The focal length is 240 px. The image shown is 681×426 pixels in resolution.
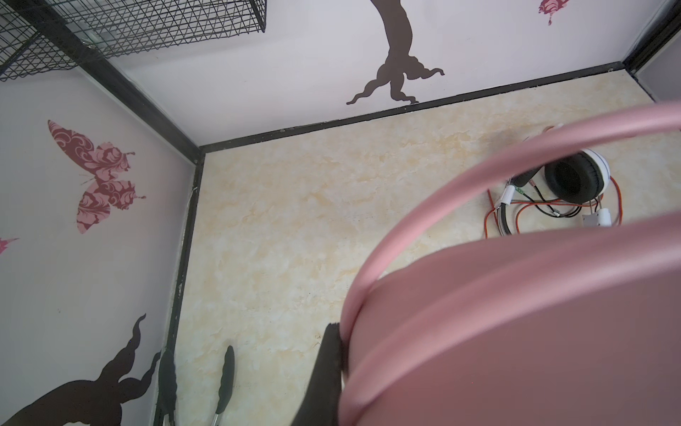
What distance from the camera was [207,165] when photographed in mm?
644

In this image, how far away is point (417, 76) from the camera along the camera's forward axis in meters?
0.60

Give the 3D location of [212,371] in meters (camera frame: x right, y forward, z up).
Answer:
(-0.247, 0.444, -0.294)

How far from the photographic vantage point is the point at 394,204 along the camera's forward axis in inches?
20.82

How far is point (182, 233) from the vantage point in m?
0.62

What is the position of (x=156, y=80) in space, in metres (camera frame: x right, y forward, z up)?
(-0.408, 0.517, 0.247)

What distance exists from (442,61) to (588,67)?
1.380 feet

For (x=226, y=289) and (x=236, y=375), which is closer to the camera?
(x=236, y=375)

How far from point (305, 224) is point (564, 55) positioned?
756 millimetres

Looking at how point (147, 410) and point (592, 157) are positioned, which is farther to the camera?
point (147, 410)

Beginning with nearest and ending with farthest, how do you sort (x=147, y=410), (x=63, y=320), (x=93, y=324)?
(x=63, y=320) < (x=93, y=324) < (x=147, y=410)

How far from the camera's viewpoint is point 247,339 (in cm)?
45.8

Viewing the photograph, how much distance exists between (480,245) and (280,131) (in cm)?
67.1

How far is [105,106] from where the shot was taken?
476 mm

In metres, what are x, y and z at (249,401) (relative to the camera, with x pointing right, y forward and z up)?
(-0.166, 0.418, -0.327)

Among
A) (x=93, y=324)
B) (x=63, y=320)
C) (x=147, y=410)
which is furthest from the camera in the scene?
(x=147, y=410)

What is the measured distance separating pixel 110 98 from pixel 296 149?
0.39 metres

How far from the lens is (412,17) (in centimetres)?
48.8

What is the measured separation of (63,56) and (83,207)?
246mm

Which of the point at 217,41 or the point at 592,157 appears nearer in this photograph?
the point at 592,157

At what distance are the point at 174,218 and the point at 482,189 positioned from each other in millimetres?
714

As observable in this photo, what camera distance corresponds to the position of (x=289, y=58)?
0.52 m

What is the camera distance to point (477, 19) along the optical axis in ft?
1.67
